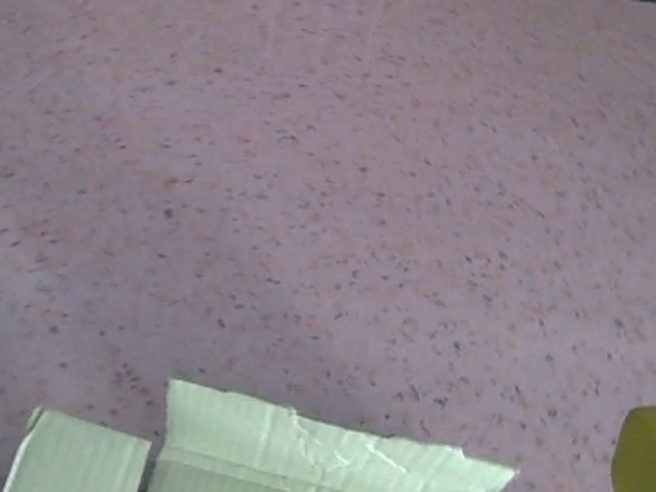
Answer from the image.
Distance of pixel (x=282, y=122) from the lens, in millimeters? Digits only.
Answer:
346
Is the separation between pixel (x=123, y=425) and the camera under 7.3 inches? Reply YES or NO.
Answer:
NO.
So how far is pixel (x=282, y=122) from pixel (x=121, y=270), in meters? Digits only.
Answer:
0.119
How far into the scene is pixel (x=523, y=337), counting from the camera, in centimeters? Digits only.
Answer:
28.8
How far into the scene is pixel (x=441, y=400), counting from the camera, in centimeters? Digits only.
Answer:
26.2
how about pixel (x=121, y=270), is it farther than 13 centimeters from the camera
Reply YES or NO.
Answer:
YES.
